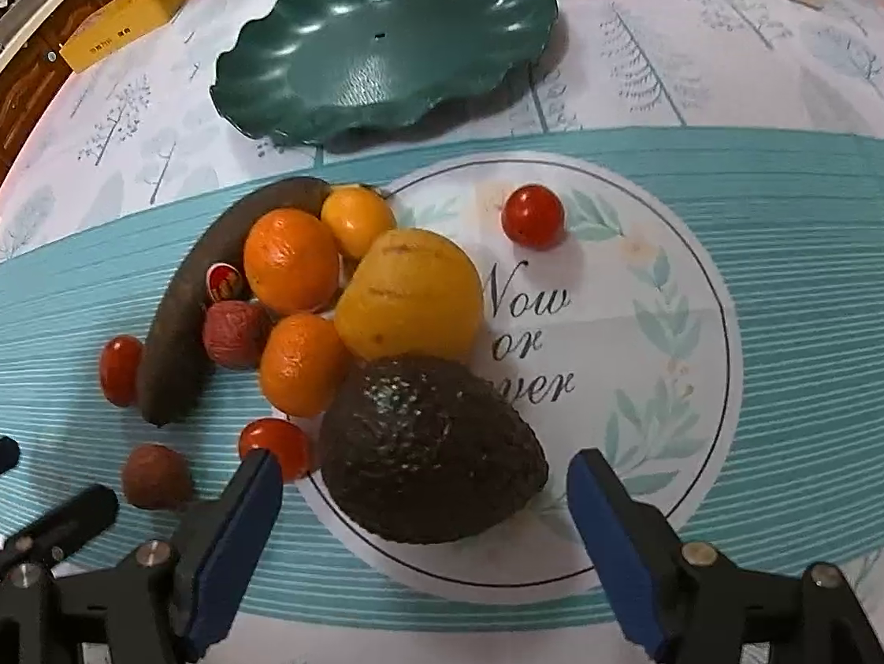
If the dark bumpy avocado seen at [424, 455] were exchanged with the tangerine seen at [288, 252], would the dark bumpy avocado have to travel rightward in the camera's view? Return JSON.
Answer:
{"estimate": "no"}
To push the dark bumpy avocado away from the tangerine seen at [288, 252], which side of the dark bumpy avocado does my hand go on, right or left, from the camera's view? Return JSON.
Answer:
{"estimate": "left"}
Someone ordered these by distance from the lens, farthest first: the dark bumpy avocado, then the tangerine seen at [288, 252]. Is that wrong or correct? Return JSON.
Answer:
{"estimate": "wrong"}
Counting pixel rows from the top of the image, which of the dark bumpy avocado or the tangerine seen at [288, 252] has the lower row index? Return JSON.
Answer:
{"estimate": "the tangerine"}
